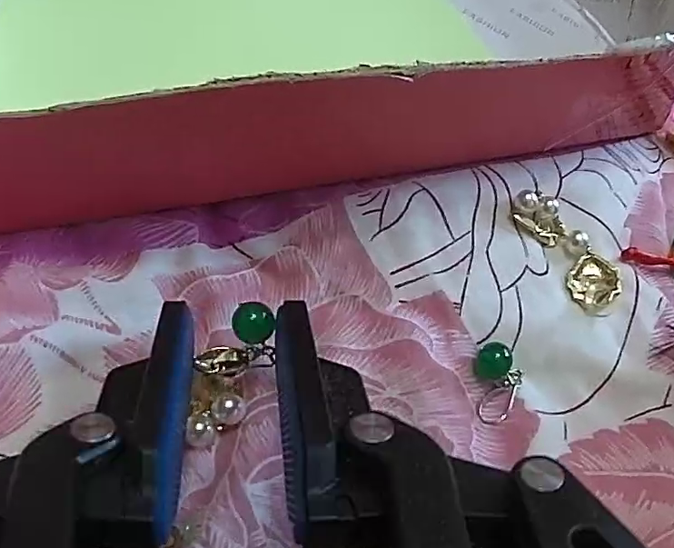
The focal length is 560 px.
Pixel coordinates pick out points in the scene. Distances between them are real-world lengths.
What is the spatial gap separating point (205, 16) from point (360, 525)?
189mm

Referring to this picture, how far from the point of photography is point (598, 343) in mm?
148

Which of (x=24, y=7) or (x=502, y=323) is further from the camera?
(x=24, y=7)

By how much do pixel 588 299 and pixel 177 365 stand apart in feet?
0.392

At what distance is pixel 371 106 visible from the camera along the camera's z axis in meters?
0.130

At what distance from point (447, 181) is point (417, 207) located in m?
0.015

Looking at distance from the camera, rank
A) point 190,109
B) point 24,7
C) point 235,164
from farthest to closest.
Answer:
point 24,7 > point 235,164 > point 190,109

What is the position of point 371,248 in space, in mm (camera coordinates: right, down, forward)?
(9, -7, 153)

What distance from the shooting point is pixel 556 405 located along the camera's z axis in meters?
0.138

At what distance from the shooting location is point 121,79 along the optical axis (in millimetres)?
170

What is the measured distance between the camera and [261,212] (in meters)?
0.153

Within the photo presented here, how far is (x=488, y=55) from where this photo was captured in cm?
20.5

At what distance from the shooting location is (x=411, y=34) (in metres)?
0.204

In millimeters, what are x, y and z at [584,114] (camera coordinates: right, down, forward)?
(83, -48, 165)

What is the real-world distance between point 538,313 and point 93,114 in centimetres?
12.6

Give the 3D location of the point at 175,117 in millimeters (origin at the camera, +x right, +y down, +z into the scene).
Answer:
(-35, -34, 115)

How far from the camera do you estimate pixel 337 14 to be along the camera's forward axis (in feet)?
0.672

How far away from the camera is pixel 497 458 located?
0.129 metres

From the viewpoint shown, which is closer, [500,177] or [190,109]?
[190,109]

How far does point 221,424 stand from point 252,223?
0.057 metres

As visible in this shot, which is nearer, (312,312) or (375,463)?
(375,463)

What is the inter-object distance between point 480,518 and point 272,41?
17.4cm

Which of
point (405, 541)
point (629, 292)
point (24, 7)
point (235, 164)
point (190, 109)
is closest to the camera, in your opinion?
point (405, 541)
